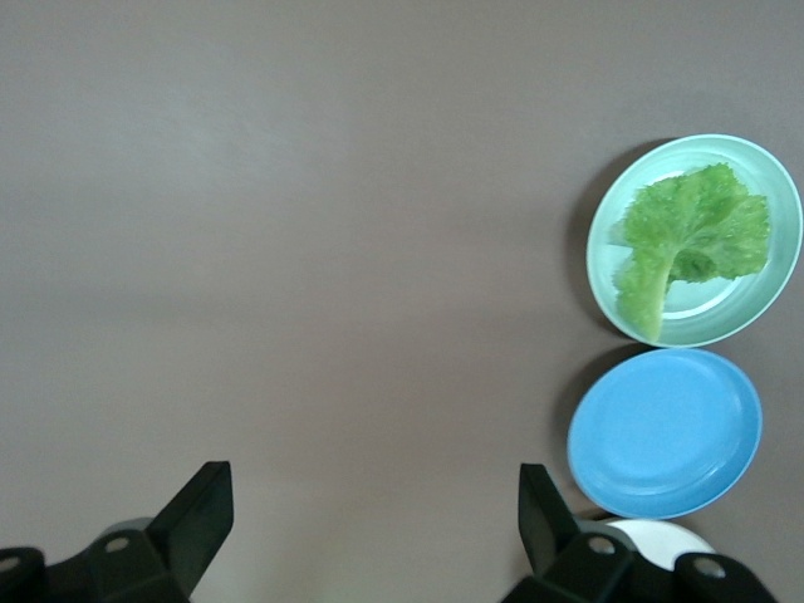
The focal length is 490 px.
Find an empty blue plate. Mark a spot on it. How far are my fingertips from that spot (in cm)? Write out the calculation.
Where the fingertips would meet: at (375, 491), depth ≈ 16.4 cm
Empty blue plate: at (665, 434), depth ≈ 51.9 cm
Forward = object depth − fingertip depth = 51.9 − 16.4 = 35.5 cm
Right of the fingertips ≈ 28.8 cm
Down from the fingertips ≈ 7.4 cm
Straight-line distance = √(forward² + right² + down²) = √(35.5² + 28.8² + 7.4²) = 46.3 cm
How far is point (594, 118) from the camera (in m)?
0.444
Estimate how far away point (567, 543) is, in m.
0.111
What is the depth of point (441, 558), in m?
0.568
